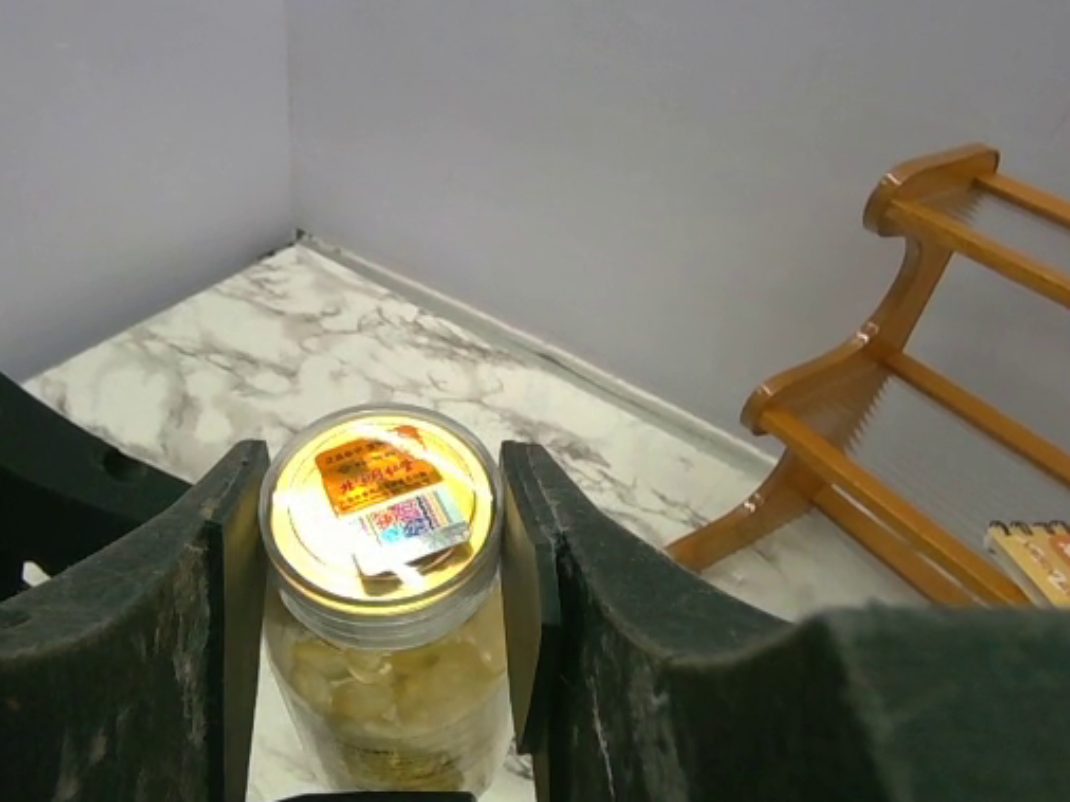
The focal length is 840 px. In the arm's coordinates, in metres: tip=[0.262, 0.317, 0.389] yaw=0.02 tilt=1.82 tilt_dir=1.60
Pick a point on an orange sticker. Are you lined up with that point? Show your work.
Orange sticker: pixel (364, 472)
Going straight down, the gripper lands at: (388, 457)
Error right in the image ≈ -0.004 m
Error up in the image ≈ -0.012 m
Image right, in the arm's axes = (cos(yaw), sin(yaw)) = (cos(0.02), sin(0.02)) = (1.000, 0.020)
Image up, in the arm's axes = (-sin(yaw), cos(yaw)) = (-0.020, 1.000)
Move = error right × image right + error up × image up = -0.004 × (1.000, 0.020) + (-0.012) × (-0.020, 1.000) = (-0.004, -0.012) m
Goal = tip + move = (0.262, 0.317) + (-0.004, -0.012) = (0.258, 0.305) m
Length of the move = √((-0.004)² + (-0.012)²) = 0.013 m
Lined up (within 0.02 m)? 0.013 < 0.02, so yes
